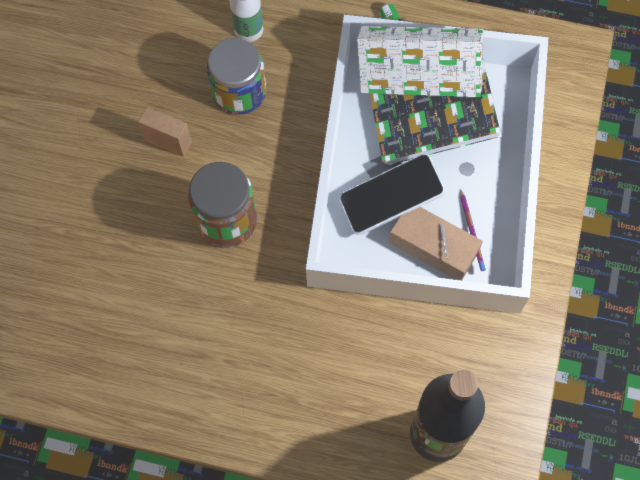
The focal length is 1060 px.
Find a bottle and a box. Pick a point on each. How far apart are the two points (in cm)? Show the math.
Bottle: pixel (447, 416), depth ~ 121.1 cm
Box: pixel (421, 61), depth ~ 148.5 cm
Offset across the image ~ 45.0 cm
Depth offset = 148.5 - 121.1 = 27.4 cm
Total distance = sqrt(offset across the image**2 + depth offset**2) = sqrt(45.0**2 + 27.4**2) = 52.7 cm
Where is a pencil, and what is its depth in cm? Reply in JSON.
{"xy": [471, 228], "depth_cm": 150.6}
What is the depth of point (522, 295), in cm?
141.3
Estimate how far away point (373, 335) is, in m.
1.474
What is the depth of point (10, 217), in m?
1.542
